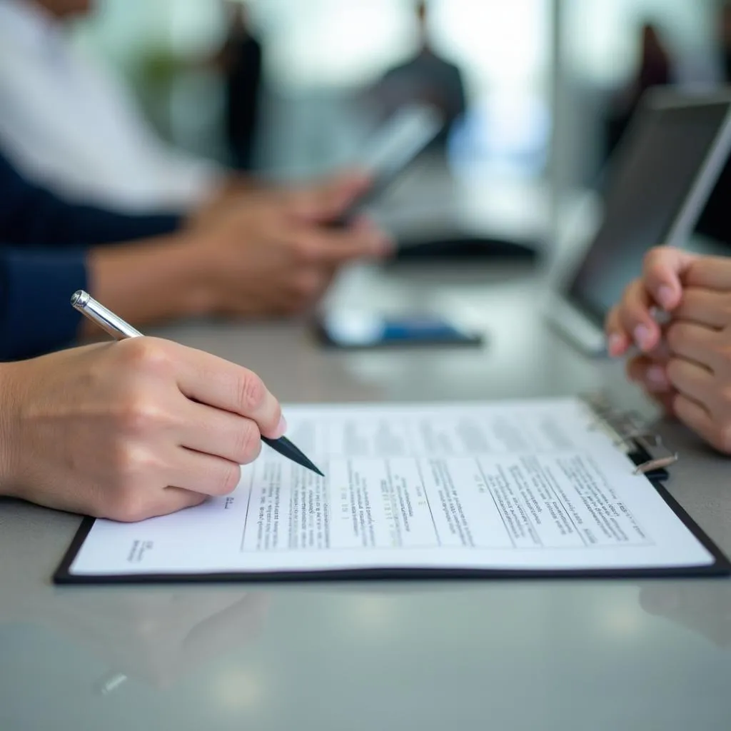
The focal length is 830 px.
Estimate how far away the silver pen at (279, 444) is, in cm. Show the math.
Edge pixels: (73, 296), (322, 476)
True size across the line of sight ~ 18.8 cm
Size in the image = sqrt((322 - 73)**2 + (476 - 296)**2) = 307 px
Depth = focal length * true size / size in the image = 830 * 18.8 / 307 = 50.8 cm
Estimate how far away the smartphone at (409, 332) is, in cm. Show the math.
Edge pixels: (314, 333), (479, 333)
True size across the line of sight ~ 19.3 cm
Size in the image = 479 - 314 = 165 px
Depth = focal length * true size / size in the image = 830 * 19.3 / 165 = 97.1 cm
